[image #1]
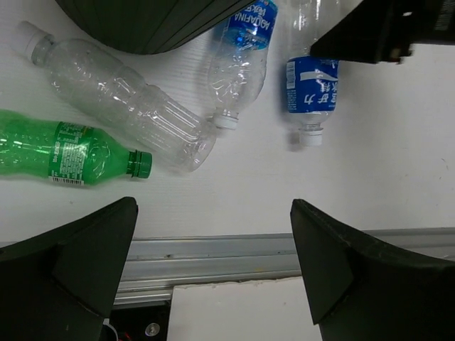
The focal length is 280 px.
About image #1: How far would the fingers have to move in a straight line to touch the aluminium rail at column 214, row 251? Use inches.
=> 10.7 inches
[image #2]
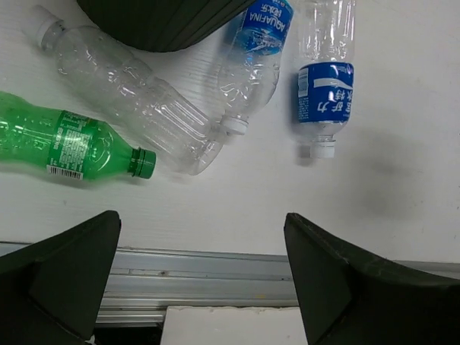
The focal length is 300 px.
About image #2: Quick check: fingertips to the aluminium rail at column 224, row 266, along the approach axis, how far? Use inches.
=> 3.4 inches
